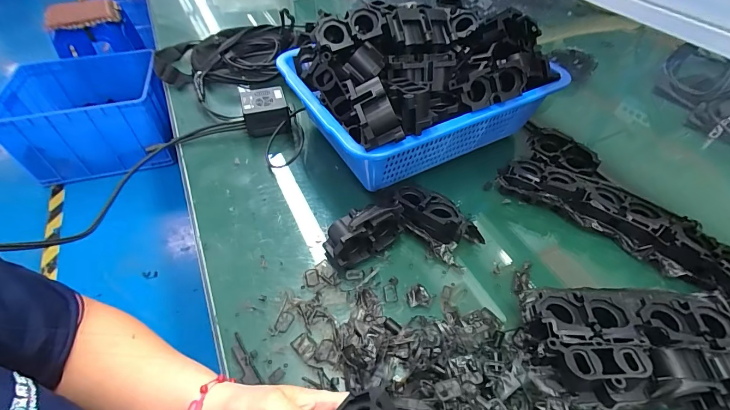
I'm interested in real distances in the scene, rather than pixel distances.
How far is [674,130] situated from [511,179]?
557 mm

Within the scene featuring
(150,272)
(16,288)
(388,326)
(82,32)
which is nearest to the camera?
(16,288)

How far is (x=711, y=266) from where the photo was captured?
0.422 meters

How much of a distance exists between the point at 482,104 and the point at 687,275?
1.090 feet

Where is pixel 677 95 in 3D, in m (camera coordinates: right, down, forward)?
(0.624, -0.219, 0.721)

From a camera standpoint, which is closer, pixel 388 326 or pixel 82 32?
pixel 388 326

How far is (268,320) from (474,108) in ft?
1.234

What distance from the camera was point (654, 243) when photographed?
0.465 metres

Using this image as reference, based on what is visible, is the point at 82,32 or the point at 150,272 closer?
the point at 150,272

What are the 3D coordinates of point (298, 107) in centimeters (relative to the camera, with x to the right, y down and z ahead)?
(-12.5, -18.4, 67.7)

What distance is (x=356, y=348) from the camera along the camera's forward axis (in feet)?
1.263

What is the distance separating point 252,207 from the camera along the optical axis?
52.9 cm

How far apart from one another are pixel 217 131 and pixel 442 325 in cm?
51.0

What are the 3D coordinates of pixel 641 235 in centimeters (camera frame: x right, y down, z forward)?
(36.2, 4.0, 47.2)

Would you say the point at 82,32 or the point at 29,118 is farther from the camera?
the point at 82,32

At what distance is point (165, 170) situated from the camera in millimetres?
1785

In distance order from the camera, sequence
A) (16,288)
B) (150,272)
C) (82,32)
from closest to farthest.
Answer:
(16,288) < (150,272) < (82,32)

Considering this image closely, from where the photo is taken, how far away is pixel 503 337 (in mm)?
398

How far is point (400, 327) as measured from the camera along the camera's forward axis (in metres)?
0.400

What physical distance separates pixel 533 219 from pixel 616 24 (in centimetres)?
89.9

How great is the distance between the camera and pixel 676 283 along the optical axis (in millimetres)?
457

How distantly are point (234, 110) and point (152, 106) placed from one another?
1.264 metres

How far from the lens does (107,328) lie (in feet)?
1.114
